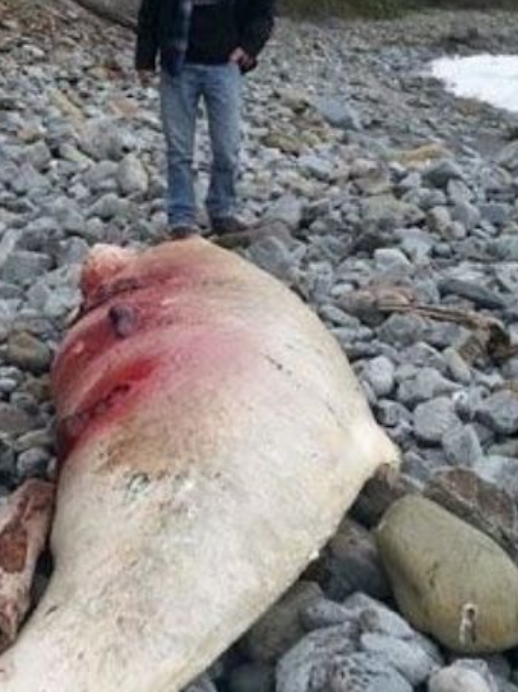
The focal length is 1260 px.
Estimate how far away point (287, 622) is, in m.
3.02
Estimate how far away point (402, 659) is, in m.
2.93
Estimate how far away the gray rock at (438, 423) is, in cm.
440.2
